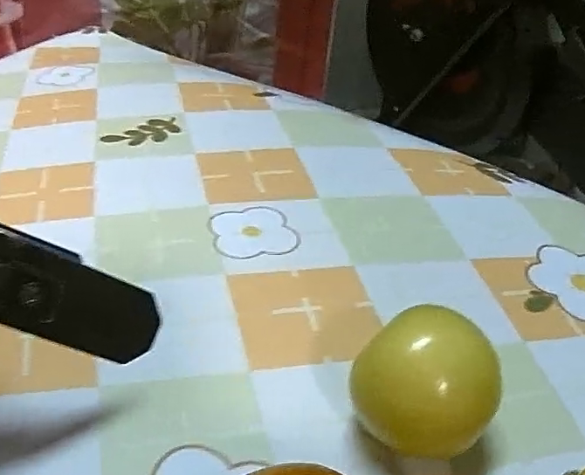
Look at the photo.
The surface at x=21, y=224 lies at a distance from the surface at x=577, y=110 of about 91 cm.
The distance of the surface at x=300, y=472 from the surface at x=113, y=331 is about 5 cm.
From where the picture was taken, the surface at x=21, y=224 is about 29 cm away.
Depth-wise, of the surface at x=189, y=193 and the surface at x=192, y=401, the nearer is the surface at x=192, y=401.
